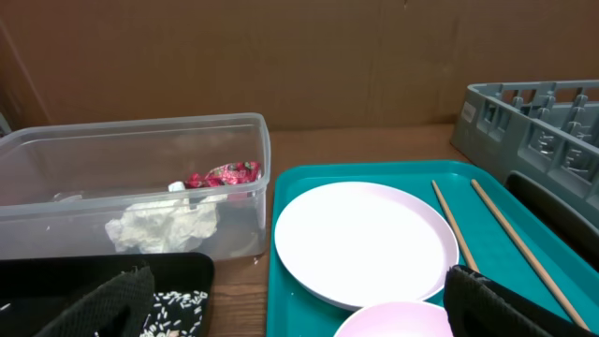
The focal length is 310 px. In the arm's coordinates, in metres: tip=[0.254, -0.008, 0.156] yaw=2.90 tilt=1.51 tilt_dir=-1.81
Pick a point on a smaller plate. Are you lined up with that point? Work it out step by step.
Smaller plate: pixel (396, 318)
Where the gripper would land if lowered straight down: below the picture
Error right in the picture ≈ 0.070 m
Error up in the picture ≈ 0.071 m
Picture right, in the arm's axes = (cos(yaw), sin(yaw)) = (cos(2.90), sin(2.90)) = (-0.971, 0.239)
Picture up, in the arm's axes = (-sin(yaw), cos(yaw)) = (-0.239, -0.971)
Move = error right × picture right + error up × picture up = 0.070 × (-0.971, 0.239) + 0.071 × (-0.239, -0.971) = (-0.085, -0.052) m
Goal = tip + move = (0.254, -0.008) + (-0.085, -0.052) = (0.169, -0.060) m
Length of the move = √((-0.085)² + (-0.052)²) = 0.100 m
Lined up (within 0.02 m)? 0.100 ≥ 0.02, so no
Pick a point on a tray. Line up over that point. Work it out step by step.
Tray: pixel (302, 316)
Where the gripper would land if lowered straight down: below the picture
Error right in the picture ≈ 0.002 m
Error up in the picture ≈ 0.099 m
Picture right, in the arm's axes = (cos(yaw), sin(yaw)) = (cos(2.90), sin(2.90)) = (-0.971, 0.239)
Picture up, in the arm's axes = (-sin(yaw), cos(yaw)) = (-0.239, -0.971)
Move = error right × picture right + error up × picture up = 0.002 × (-0.971, 0.239) + 0.099 × (-0.239, -0.971) = (-0.026, -0.096) m
Goal = tip + move = (0.254, -0.008) + (-0.026, -0.096) = (0.228, -0.104) m
Length of the move = √((-0.026)² + (-0.096)²) = 0.099 m
Lined up to begin with (within 0.02 m)? 0.099 ≥ 0.02, so no
